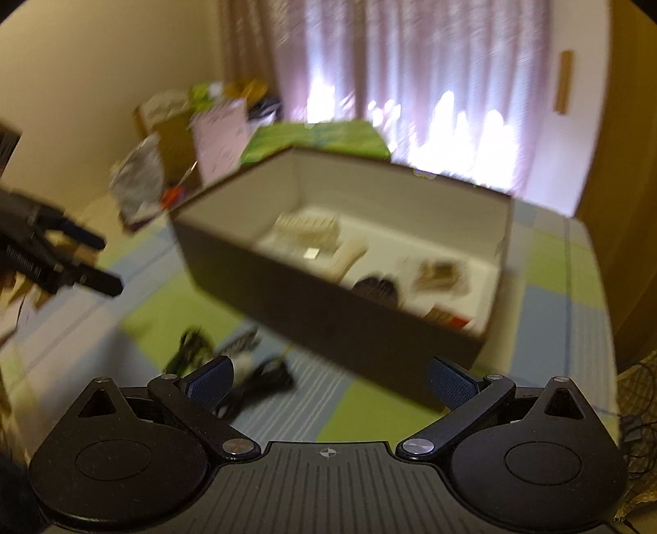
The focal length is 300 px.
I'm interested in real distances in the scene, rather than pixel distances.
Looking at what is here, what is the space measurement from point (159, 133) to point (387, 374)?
4.448 ft

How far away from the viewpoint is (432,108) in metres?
1.222

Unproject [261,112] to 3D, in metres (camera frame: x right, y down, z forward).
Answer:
(-0.329, -0.874, 1.371)

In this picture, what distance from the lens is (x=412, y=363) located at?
21.7 centimetres

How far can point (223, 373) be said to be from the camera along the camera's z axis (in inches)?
4.40

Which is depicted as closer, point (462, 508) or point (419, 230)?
point (462, 508)

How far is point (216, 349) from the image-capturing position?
310 mm

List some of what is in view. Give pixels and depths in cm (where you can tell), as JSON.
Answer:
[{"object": "cable", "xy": [259, 376]}, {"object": "box", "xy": [329, 316], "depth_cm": 24.0}]

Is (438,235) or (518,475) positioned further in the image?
(438,235)

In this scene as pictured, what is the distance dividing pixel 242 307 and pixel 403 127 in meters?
1.380

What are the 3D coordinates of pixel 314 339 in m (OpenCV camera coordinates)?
(-0.010, 0.051, 0.277)

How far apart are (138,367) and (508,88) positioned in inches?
60.39

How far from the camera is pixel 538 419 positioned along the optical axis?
0.188ft

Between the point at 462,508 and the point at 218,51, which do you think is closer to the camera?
the point at 462,508

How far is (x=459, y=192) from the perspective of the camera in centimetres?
35.2

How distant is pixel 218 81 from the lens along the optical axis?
1636 millimetres

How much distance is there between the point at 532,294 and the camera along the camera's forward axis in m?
0.347

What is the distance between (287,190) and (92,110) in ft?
4.973
